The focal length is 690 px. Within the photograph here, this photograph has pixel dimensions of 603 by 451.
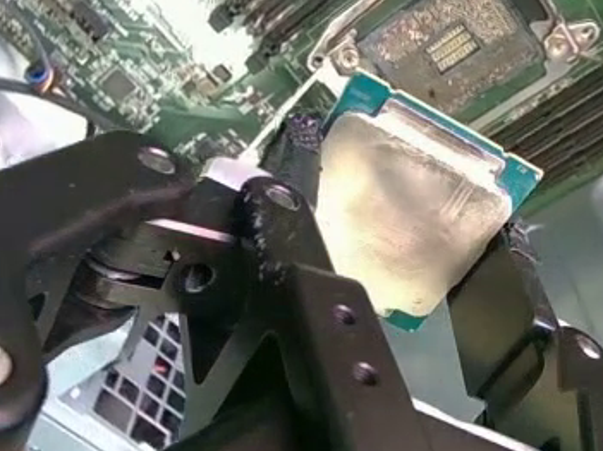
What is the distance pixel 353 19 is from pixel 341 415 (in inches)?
8.88

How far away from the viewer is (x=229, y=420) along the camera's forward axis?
7.4cm

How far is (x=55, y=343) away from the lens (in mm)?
95

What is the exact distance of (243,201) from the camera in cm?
11.2

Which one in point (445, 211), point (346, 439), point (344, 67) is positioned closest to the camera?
point (346, 439)

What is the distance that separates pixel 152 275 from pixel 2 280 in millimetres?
33

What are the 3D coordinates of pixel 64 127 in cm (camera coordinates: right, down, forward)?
(-10.9, -4.5, 32.5)

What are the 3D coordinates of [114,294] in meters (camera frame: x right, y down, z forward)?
(-0.027, 0.010, 0.100)

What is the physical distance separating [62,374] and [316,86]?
0.158m

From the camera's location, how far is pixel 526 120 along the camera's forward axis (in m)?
0.287

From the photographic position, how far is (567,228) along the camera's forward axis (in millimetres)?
294

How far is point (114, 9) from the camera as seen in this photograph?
0.280 metres

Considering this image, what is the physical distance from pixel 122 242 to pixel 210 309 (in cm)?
1.8

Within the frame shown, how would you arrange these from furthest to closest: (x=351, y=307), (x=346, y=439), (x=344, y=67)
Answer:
1. (x=344, y=67)
2. (x=351, y=307)
3. (x=346, y=439)

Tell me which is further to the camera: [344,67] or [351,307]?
[344,67]

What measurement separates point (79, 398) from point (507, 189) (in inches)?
9.07

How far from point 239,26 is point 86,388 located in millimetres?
170

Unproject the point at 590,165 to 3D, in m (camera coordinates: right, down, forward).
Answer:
(0.129, -0.027, 0.297)

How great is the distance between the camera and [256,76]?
0.290 meters

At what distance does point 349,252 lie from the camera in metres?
0.149

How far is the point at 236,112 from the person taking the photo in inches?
11.83

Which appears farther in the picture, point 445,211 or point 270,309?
point 445,211

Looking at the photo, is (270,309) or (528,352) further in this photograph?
(528,352)
